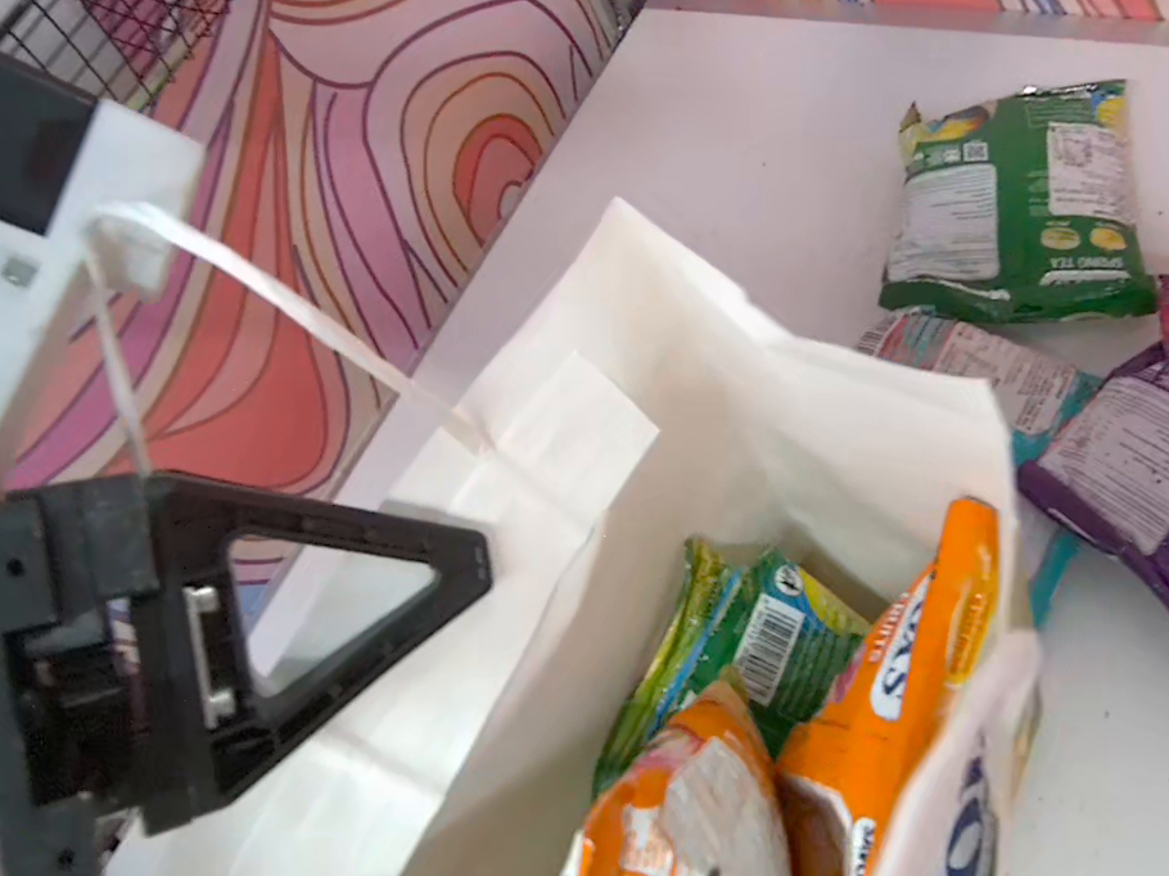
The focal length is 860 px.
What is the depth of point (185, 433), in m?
0.569
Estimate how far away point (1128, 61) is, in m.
0.523
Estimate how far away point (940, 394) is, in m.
0.203
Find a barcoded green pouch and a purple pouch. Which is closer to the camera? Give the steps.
Barcoded green pouch: at (1020, 198), depth ≈ 46.4 cm
Purple pouch: at (1149, 477), depth ≈ 36.3 cm
Depths: 36.3 < 46.4
Closer to the camera: purple pouch
